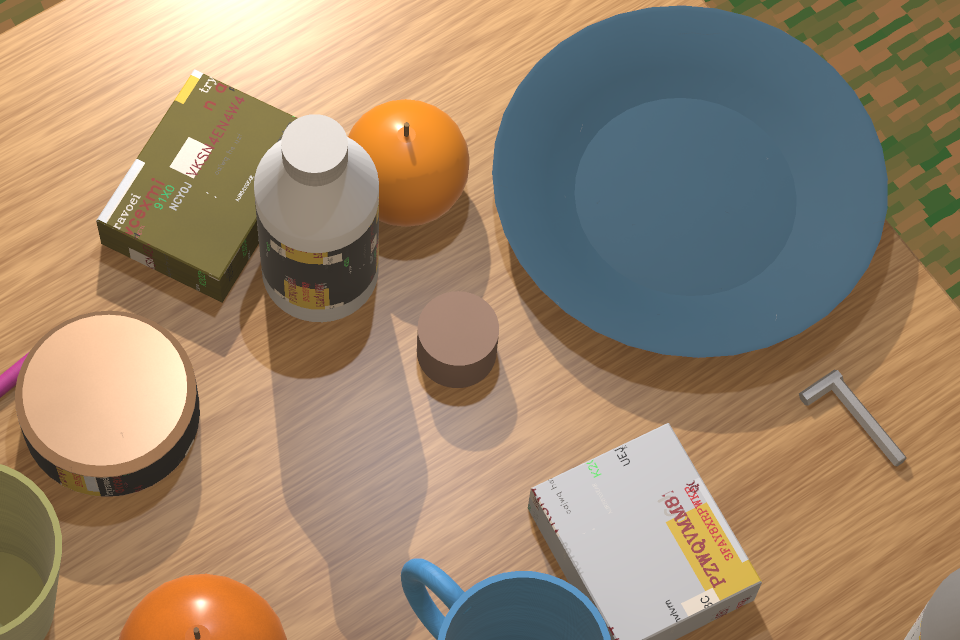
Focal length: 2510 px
Question: How much distance lies between the can at (108, 403) and the bottle at (318, 221), point to point, in meters? Digits only.
Answer: 0.13

Question: Tell me whether the box at (196, 187) is closer to the camera than the spot at (787, 23). Reply YES or NO.
Answer: YES

Question: If I'm looking through this camera, how far away is the spot at (411, 598), in meters? Digits only.
Answer: 1.13

Question: What is the true 3D distance from the spot at (195, 280) to the box at (196, 187), in meters? Digits only.
Answer: 0.05

Question: How far off is the bottle at (318, 221) from whoever took this picture, in meters? Digits only.
Answer: 1.15

